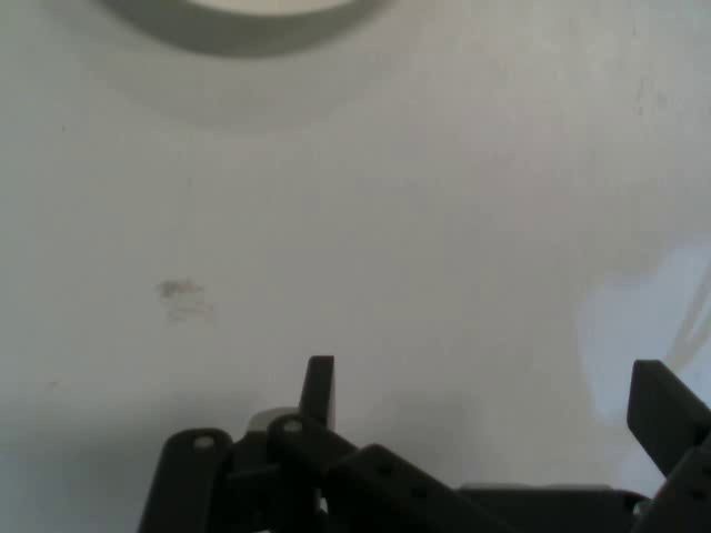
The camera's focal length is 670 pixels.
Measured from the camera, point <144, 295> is 11.3 inches away.
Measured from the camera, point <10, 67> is 10.9 inches away.
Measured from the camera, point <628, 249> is 11.8 inches away.
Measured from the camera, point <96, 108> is 11.1 inches away.
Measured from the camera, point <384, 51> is 11.4 inches away.
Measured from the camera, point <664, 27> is 11.7 inches away.
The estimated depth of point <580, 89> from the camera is 11.6 inches.
